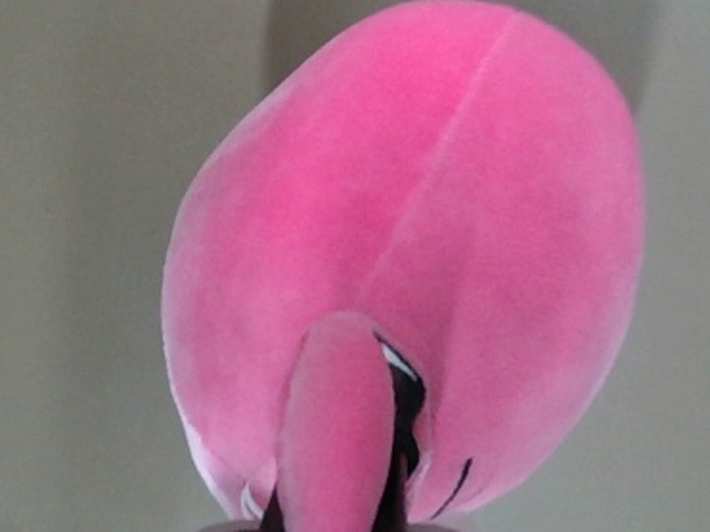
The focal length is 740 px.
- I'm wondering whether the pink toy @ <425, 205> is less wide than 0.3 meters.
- Yes
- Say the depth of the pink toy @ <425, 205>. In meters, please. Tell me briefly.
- The pink toy @ <425, 205> is at a depth of 0.175 meters.
